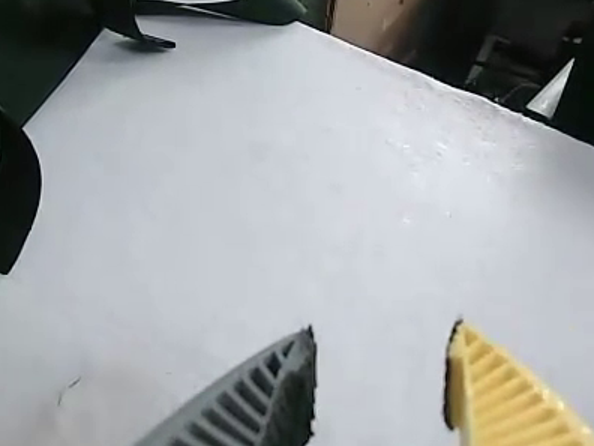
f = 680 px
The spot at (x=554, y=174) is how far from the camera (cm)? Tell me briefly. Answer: The spot at (x=554, y=174) appears at a camera distance of 42.7 cm.
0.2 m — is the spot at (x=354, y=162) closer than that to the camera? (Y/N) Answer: N
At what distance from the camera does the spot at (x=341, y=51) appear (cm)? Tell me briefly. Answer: The range from the camera to the spot at (x=341, y=51) is 51.0 cm.
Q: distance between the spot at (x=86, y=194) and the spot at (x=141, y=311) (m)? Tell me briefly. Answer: The distance from the spot at (x=86, y=194) to the spot at (x=141, y=311) is 0.084 m.
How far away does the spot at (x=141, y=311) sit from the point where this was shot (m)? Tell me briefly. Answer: The depth of the spot at (x=141, y=311) is 0.307 m.
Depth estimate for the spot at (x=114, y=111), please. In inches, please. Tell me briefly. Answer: In this image, the depth of the spot at (x=114, y=111) is roughly 16.3 in.
